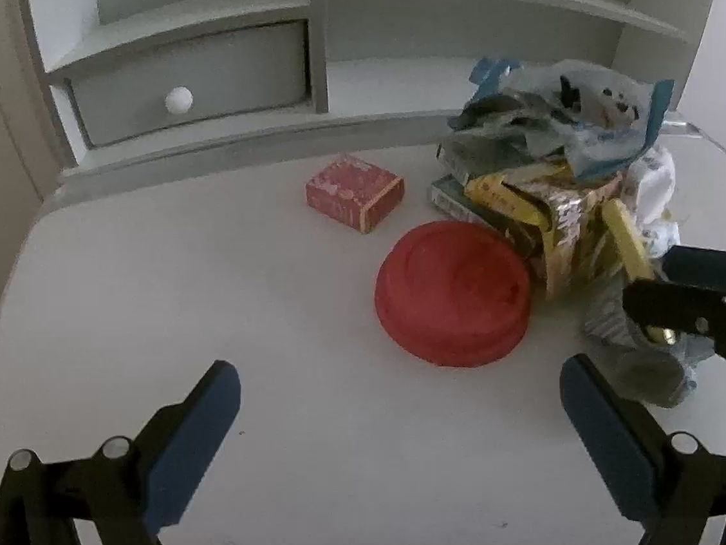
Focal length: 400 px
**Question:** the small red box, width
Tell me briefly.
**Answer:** Probably around 0.054 m.

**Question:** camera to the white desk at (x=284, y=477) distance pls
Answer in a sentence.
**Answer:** The camera is 0.141 m from the white desk.

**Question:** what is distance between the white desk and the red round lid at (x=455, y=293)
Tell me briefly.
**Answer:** 0.116 m or so.

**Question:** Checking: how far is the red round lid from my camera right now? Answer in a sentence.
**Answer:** It's 0.190 m away.

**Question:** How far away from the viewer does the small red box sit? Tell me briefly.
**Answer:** Estimated at 0.237 m.

